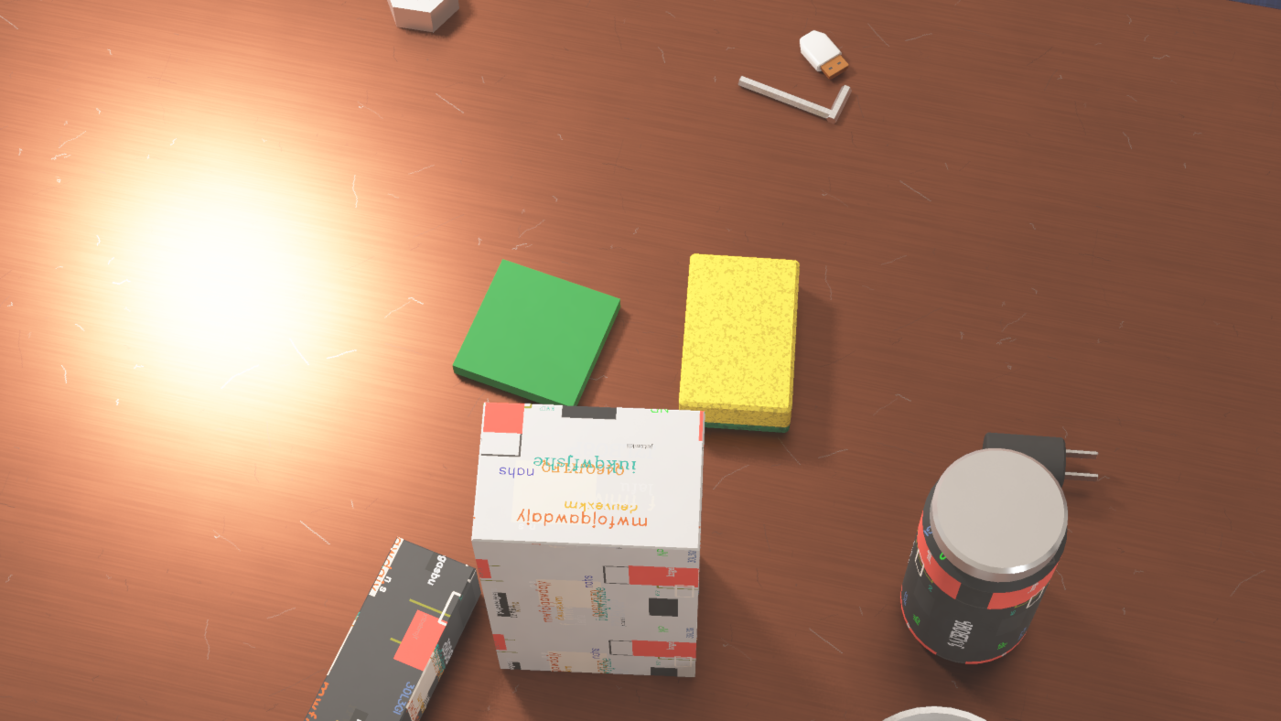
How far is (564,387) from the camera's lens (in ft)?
3.77

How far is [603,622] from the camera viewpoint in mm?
1017

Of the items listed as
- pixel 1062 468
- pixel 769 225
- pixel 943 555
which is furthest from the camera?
pixel 769 225

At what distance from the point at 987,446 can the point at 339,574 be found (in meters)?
0.34

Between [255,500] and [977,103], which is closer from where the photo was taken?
[255,500]

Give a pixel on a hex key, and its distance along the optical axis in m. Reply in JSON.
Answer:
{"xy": [799, 102], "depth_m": 1.229}

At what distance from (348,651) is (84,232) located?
30.9 cm

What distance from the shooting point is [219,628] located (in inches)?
43.34

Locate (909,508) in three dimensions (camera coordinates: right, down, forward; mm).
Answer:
(140, 77, 1125)

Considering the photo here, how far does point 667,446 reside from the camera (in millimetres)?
946

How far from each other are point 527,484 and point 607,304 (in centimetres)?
24.7

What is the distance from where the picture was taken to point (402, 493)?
3.714 ft

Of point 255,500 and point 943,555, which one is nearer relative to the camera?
point 943,555

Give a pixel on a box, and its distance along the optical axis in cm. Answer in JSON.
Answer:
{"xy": [590, 536], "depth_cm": 92.8}

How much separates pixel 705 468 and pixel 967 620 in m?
0.18

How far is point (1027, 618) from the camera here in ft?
3.42

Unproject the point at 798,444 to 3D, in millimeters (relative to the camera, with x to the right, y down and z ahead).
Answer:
(84, 44, 1142)

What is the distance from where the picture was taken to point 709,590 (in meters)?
1.11

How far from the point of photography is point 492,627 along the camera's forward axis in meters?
1.03
